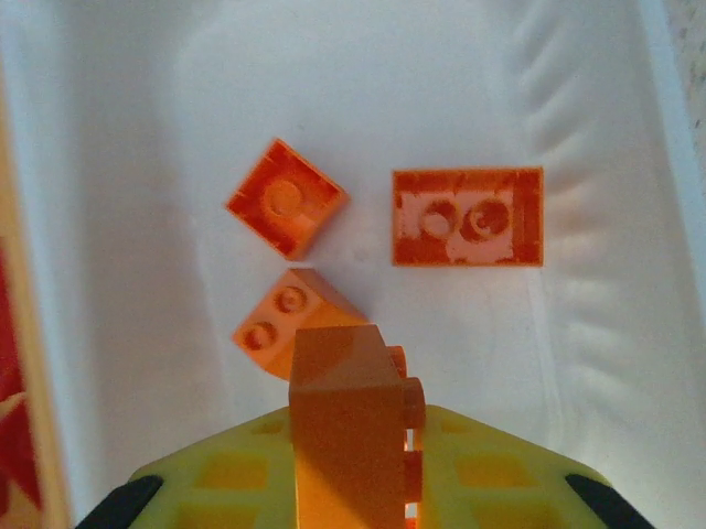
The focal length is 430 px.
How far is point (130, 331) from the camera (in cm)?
13.7
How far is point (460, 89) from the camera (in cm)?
16.2
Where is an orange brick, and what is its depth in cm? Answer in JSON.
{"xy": [300, 302], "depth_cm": 14.0}
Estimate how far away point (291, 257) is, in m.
0.152
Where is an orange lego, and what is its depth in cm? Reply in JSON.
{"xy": [285, 198], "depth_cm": 15.5}
